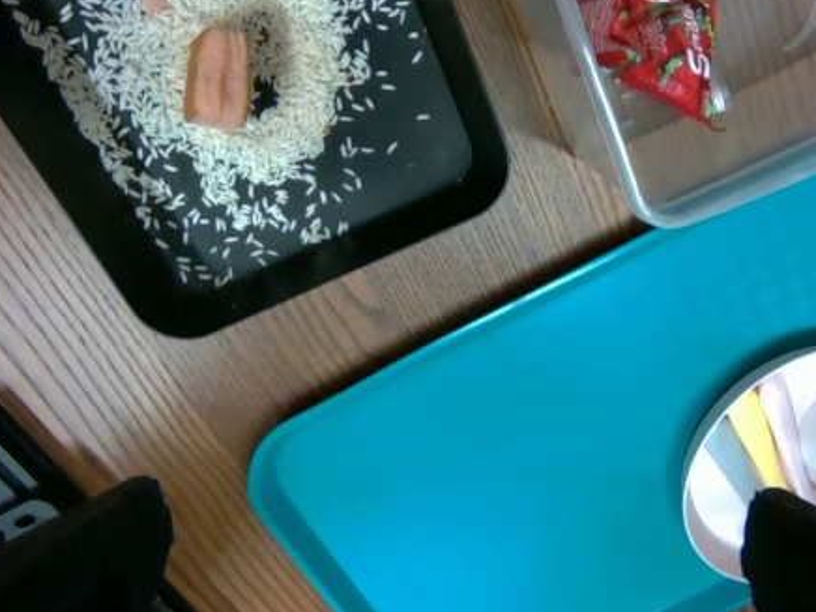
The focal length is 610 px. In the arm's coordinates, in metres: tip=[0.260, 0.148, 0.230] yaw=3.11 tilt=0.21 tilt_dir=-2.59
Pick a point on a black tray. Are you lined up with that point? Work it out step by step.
Black tray: pixel (416, 199)
Where the gripper would land: (379, 209)
Error right in the picture ≈ 0.019 m
Error up in the picture ≈ 0.005 m
Picture right, in the arm's axes = (cos(yaw), sin(yaw)) = (cos(3.11), sin(3.11)) = (-1.000, 0.032)
Picture up, in the arm's axes = (-sin(yaw), cos(yaw)) = (-0.032, -1.000)
Move = error right · picture right + error up · picture up = 0.019 · (-1.000, 0.032) + 0.005 · (-0.032, -1.000) = (-0.019, -0.004) m
Target = tip + move = (0.260, 0.148) + (-0.019, -0.004) = (0.241, 0.144) m
Length of the move = √((-0.019)² + (-0.004)²) = 0.019 m
Lined up (within 0.02 m)? 0.019 < 0.02, so yes
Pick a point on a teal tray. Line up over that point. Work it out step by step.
Teal tray: pixel (466, 491)
Where the gripper would land: (379, 209)
Error right in the picture ≈ 0.048 m
Error up in the picture ≈ -0.182 m
Picture right, in the arm's axes = (cos(yaw), sin(yaw)) = (cos(3.11), sin(3.11)) = (-1.000, 0.032)
Picture up, in the arm's axes = (-sin(yaw), cos(yaw)) = (-0.032, -1.000)
Move = error right · picture right + error up · picture up = 0.048 · (-1.000, 0.032) + (-0.182) · (-0.032, -1.000) = (-0.042, 0.184) m
Target = tip + move = (0.260, 0.148) + (-0.042, 0.184) = (0.218, 0.332) m
Length of the move = √((-0.042)² + 0.184²) = 0.189 m
Lined up to begin with (within 0.02 m)? 0.189 ≥ 0.02, so no
